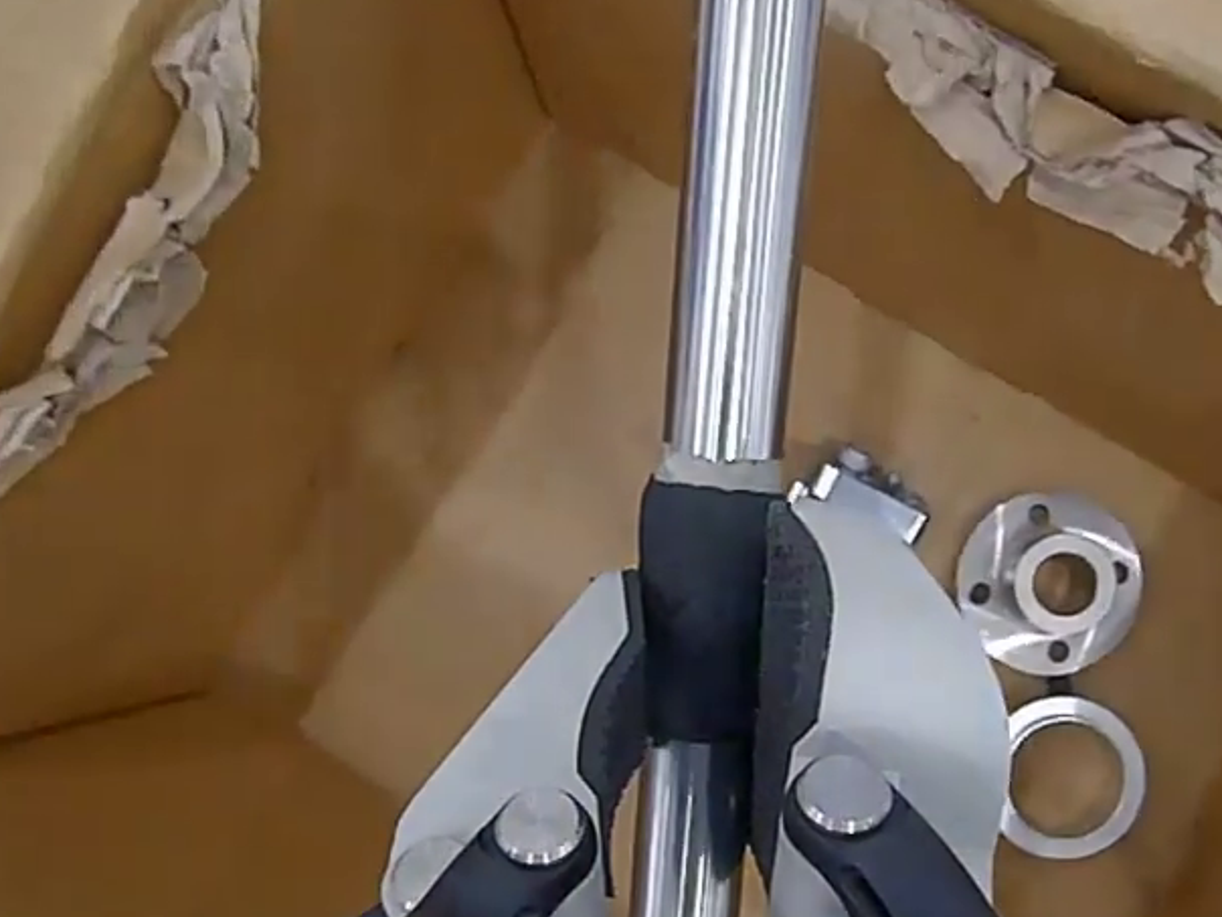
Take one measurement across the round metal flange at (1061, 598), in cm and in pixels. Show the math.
Physical span ≈ 5.8 cm
Edges: (1004, 502), (1098, 660)
Span in pixels = √((1098 − 1004)² + (660 − 502)²) = 184 px
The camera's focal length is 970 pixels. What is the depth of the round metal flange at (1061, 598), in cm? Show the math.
Distance from the camera = focal length × physical span / span in pixels = 970 × 5.8 / 184 = 30.6 cm
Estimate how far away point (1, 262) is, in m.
0.162
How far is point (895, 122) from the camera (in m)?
0.190
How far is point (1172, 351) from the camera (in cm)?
22.1
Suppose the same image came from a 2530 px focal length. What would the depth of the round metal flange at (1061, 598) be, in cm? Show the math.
Distance from the camera = focal length × physical span / span in pixels = 2530 × 5.8 / 184 = 79.8 cm
